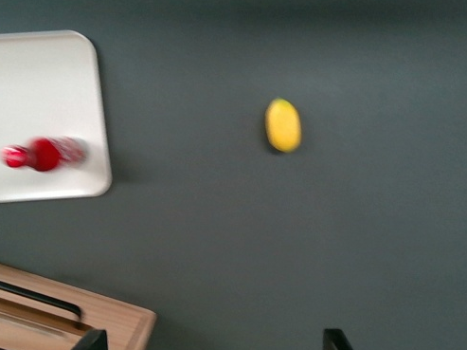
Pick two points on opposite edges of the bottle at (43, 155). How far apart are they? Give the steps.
Actual size ≈ 4.7 cm
Edge pixels: (43, 137), (43, 171)
Size in the image = 171 − 137 = 34 px
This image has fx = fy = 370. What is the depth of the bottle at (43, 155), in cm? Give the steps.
Distance = focal length × actual size ÷ size in the image = 370 × 4.7 ÷ 34 = 51.1 cm
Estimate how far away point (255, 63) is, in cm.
60.0
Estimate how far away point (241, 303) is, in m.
0.676
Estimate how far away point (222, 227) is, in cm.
64.8
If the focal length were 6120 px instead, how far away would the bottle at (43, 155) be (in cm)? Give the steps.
Distance = focal length × actual size ÷ size in the image = 6120 × 4.7 ÷ 34 = 846.0 cm
